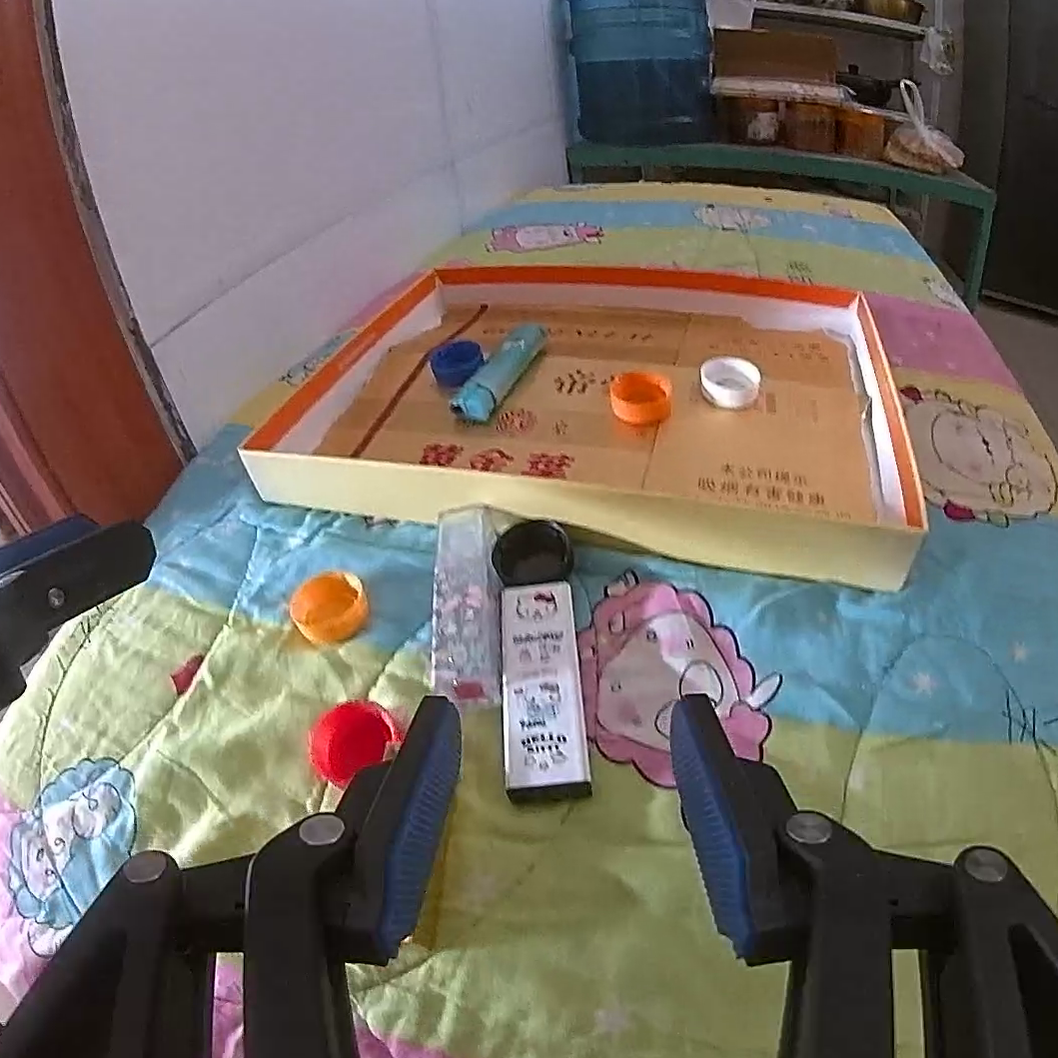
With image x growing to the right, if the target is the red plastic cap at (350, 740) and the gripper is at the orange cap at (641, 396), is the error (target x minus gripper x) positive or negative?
negative
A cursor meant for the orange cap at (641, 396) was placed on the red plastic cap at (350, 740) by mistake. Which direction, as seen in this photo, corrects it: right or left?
right
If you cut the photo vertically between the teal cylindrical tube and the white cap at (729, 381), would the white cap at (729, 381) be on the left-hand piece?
no
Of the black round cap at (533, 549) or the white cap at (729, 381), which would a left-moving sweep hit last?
the black round cap
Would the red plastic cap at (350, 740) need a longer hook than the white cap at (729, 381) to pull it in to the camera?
no
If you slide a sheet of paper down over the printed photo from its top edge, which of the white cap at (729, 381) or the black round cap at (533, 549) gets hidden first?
the white cap
